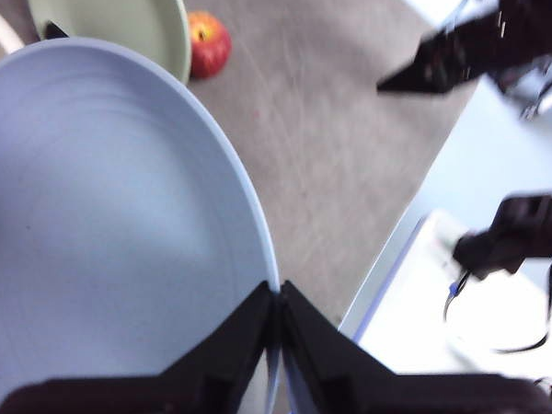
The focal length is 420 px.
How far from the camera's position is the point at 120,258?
17.1 centimetres

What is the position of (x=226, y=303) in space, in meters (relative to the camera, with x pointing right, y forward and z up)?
(-0.019, 0.159, -0.037)

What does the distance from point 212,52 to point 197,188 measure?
1.379 ft

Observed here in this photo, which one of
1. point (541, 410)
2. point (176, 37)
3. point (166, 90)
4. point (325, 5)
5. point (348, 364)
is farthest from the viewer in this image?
point (325, 5)

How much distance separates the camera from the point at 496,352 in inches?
22.01

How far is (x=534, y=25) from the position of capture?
34.9 centimetres

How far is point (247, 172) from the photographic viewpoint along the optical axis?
1.754 feet

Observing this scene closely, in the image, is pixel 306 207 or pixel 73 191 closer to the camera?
pixel 73 191

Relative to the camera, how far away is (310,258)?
52.0cm

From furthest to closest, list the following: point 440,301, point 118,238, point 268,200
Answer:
point 440,301 > point 268,200 > point 118,238

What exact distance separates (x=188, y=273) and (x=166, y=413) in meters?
0.11

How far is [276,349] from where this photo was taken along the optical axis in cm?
11.9

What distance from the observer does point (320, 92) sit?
63.6 cm

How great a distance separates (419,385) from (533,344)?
651 mm

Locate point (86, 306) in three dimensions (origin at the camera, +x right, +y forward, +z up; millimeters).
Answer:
(-81, 179, -43)

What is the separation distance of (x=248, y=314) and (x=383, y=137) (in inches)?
23.09

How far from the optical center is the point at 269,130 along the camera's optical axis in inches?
22.52

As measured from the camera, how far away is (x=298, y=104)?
2.001ft

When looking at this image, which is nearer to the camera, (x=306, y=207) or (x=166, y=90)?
(x=166, y=90)

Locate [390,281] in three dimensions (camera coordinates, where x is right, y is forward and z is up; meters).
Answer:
(0.152, 0.553, -0.098)

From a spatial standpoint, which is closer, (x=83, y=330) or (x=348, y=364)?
(x=348, y=364)

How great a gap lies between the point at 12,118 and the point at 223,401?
156 millimetres

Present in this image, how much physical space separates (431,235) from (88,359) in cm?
52.5
